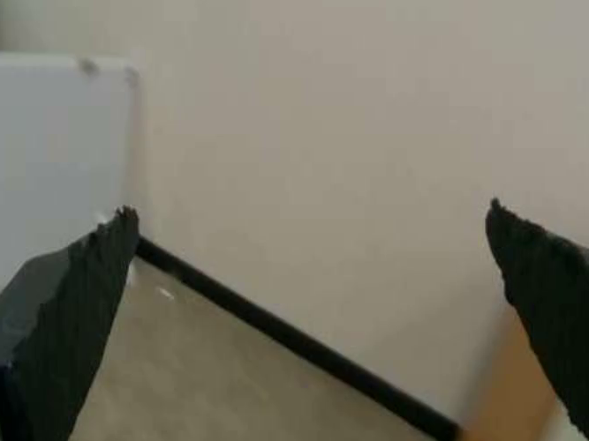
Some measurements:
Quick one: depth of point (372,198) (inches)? 38.4in.
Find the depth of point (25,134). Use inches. 34.2in.
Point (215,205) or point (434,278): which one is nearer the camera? Point (434,278).
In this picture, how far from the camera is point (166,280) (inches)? 46.4in.
